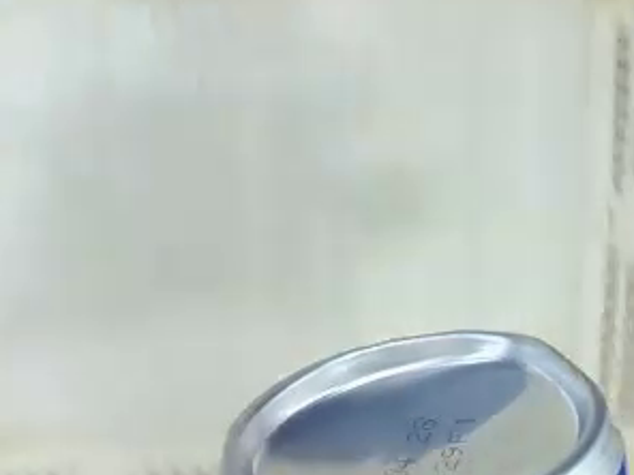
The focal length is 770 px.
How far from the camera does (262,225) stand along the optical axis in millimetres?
387

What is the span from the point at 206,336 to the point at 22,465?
118 millimetres

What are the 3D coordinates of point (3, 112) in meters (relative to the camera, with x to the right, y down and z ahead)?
(-0.158, -0.067, 0.368)

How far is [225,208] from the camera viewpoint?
0.39 m

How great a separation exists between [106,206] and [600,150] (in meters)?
0.25

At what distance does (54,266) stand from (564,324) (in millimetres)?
273

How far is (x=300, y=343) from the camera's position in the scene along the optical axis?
39.6 centimetres

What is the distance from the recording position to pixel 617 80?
35.7cm

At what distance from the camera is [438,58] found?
380mm

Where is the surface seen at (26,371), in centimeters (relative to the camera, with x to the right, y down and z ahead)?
(-15.5, 6.5, 38.8)

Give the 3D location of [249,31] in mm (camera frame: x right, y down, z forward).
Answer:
(-35, -102, 372)

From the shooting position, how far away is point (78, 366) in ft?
1.28

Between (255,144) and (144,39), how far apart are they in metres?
0.08

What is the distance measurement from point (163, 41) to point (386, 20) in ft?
0.35

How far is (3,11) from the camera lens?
35.9 centimetres

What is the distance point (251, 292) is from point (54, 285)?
0.10 meters

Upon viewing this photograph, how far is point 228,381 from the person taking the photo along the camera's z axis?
1.300 ft

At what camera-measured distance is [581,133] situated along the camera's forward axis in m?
0.39
